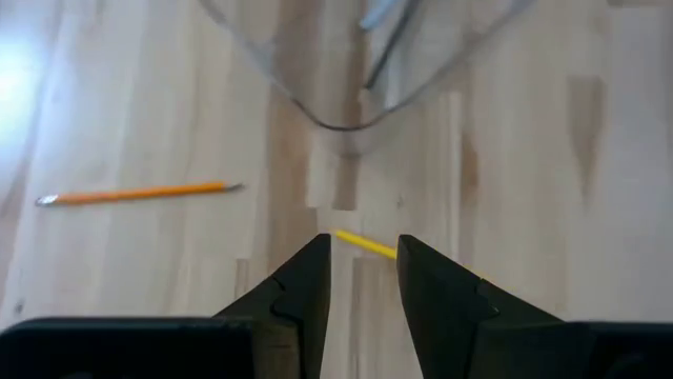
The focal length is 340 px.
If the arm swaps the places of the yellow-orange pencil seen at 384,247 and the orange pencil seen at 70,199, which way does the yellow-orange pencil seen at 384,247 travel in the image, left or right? left
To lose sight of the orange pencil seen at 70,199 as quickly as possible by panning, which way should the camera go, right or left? right
